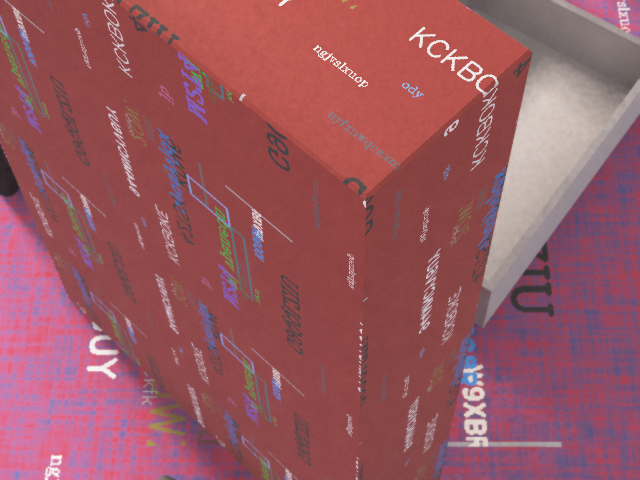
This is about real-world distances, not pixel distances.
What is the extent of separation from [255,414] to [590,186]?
0.805 feet

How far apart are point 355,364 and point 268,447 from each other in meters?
0.156

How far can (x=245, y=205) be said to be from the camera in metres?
0.296

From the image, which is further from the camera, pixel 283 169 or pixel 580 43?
pixel 580 43

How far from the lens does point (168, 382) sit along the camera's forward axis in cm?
52.3

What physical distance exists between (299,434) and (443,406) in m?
0.054

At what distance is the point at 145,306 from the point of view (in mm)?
456

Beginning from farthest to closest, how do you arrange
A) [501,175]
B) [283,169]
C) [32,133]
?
[32,133], [501,175], [283,169]

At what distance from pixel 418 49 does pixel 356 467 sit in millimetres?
171

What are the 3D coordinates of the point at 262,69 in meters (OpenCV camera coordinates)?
(-0.013, -0.038, 0.257)

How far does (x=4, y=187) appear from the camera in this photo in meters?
0.592

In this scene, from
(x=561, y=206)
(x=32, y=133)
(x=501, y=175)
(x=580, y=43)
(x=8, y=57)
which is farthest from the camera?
(x=580, y=43)

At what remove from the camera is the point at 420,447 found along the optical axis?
437 mm

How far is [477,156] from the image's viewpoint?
0.276 m

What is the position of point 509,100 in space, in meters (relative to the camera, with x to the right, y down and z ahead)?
(0.044, -0.032, 0.268)

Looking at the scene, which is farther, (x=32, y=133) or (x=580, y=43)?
(x=580, y=43)

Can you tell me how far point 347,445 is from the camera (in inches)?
14.70

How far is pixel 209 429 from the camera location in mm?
525

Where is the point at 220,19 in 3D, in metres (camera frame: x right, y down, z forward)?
(-0.023, -0.050, 0.265)

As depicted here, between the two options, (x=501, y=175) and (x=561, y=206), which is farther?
(x=561, y=206)

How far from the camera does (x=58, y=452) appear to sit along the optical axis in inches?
20.81

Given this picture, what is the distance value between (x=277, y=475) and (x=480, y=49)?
0.883ft

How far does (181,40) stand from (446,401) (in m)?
0.205
